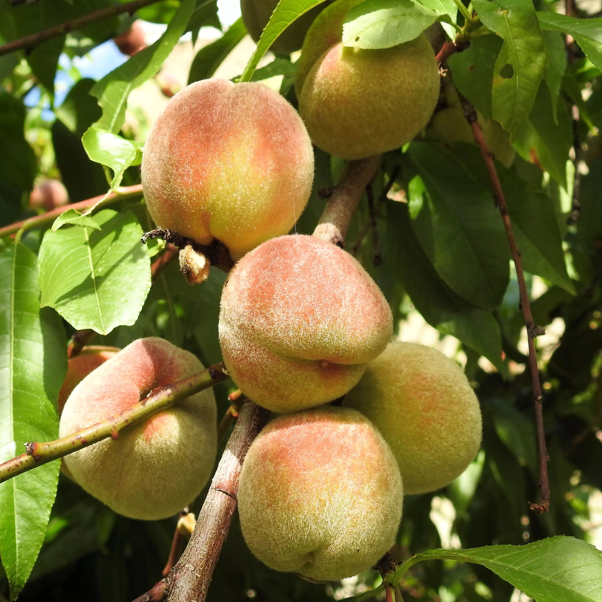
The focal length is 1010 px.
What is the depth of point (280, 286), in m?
0.305
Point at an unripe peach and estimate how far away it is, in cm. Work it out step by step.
Pixel: (149, 443)
Opposite edges: (138, 339), (147, 519)
Span in the image = √((147 − 138)² + (519 − 339)²) = 180 px
Real span ≈ 6.0 cm
Depth = focal length × real span / span in the image = 1010 × 6.0 / 180 = 33.7 cm
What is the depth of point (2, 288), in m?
0.372
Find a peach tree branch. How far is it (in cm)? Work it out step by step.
Pixel: (525, 304)
Opposite edges: (459, 94), (549, 506)
Span in the image = √((549 − 459)² + (506 − 94)²) = 422 px
Real span ≈ 15.5 cm
Depth = focal length × real span / span in the image = 1010 × 15.5 / 422 = 37.1 cm
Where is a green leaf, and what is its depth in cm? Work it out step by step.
Pixel: (438, 292)
Opposite edges: (387, 203), (502, 371)
Span in the image = √((502 − 387)² + (371 − 203)²) = 204 px
Real span ≈ 8.3 cm
Depth = focal length × real span / span in the image = 1010 × 8.3 / 204 = 41.1 cm
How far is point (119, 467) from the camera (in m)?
0.329
